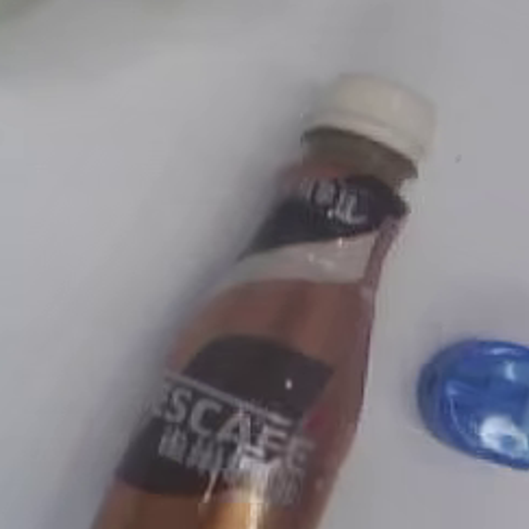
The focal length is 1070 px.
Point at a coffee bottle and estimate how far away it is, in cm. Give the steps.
Position in the image: (244, 445)
Edge pixels: (180, 327), (362, 405)
Span in pixels = √((362 − 180)² + (405 − 327)²) = 198 px
Real span ≈ 5.3 cm
Distance = focal length × real span / span in pixels = 1070 × 5.3 / 198 = 28.6 cm
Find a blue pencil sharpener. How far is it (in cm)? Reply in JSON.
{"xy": [495, 401], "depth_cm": 31.5}
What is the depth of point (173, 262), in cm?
32.1
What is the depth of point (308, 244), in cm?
28.0
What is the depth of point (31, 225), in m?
0.32
